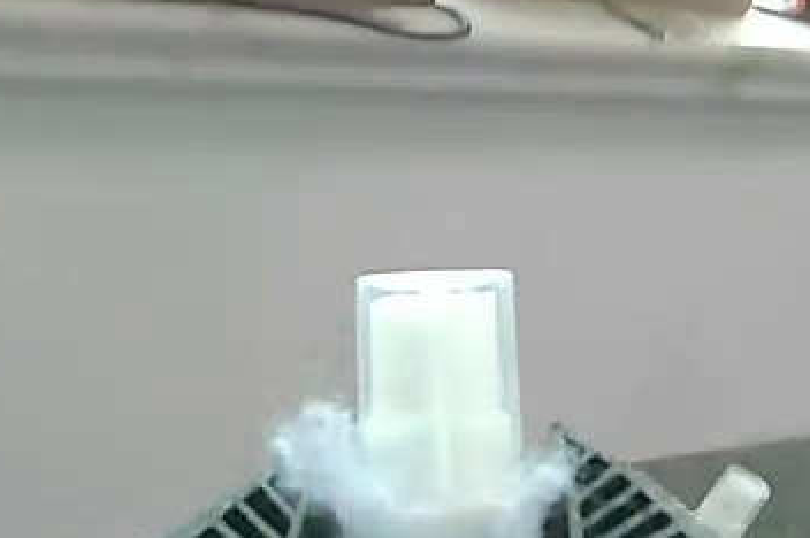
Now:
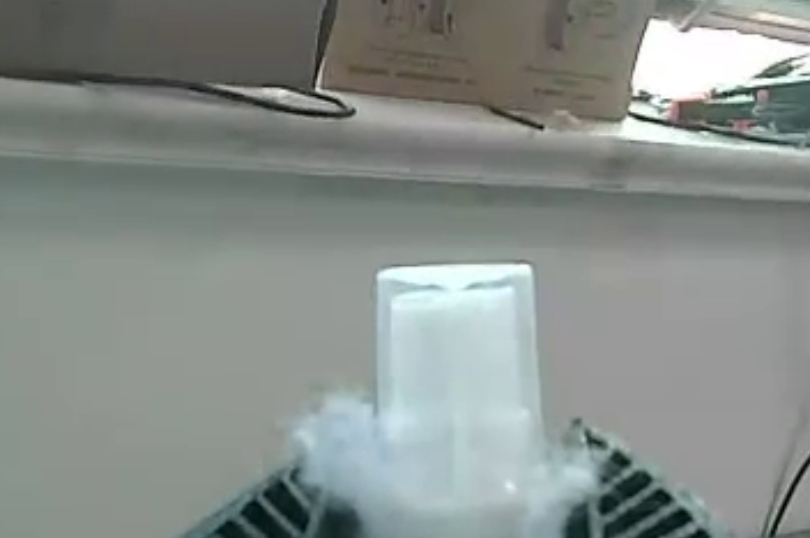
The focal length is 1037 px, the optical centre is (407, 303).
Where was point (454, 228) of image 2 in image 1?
[562, 132]
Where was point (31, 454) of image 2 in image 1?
[153, 347]
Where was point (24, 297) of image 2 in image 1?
[145, 204]
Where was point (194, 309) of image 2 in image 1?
[304, 213]
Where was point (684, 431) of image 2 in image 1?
[780, 328]
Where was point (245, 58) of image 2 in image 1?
out of view
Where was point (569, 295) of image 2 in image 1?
[674, 197]
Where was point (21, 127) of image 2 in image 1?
[145, 49]
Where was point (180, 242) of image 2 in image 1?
[293, 150]
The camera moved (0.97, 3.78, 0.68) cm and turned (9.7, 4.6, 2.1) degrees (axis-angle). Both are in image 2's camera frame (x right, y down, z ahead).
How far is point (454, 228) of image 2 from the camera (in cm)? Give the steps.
In image 1: (562, 132)
Lens distortion: small
Corrected for the turn = (562, 132) rotated by (-9.7, -4.6, -2.1) degrees = (473, 306)
Shift in y = 306 - 228 = 78 px
Pixels from centre = 306 - 303 = 3 px
Depth = (focal length * move down - pixels from centre * move ahead) / shift = (1037 * 3.78 - 3 * 0.68) / 78 = (3919.86 - 2.04) / 78 = 3917.82 / 78 = 50.2 cm
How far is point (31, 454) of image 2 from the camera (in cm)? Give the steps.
In image 1: (153, 347)
Lens distortion: small
Corrected for the turn = (153, 347) rotated by (-9.7, -4.6, -2.1) degrees = (61, 541)
Shift in y = 541 - 454 = 87 px
Pixels from centre = 541 - 303 = 238 px
Depth = (focal length * move down - pixels from centre * move ahead) / shift = (1037 * 3.78 - 238 * 0.68) / 87 = (3919.86 - 161.84) / 87 = 3758.02 / 87 = 43.2 cm
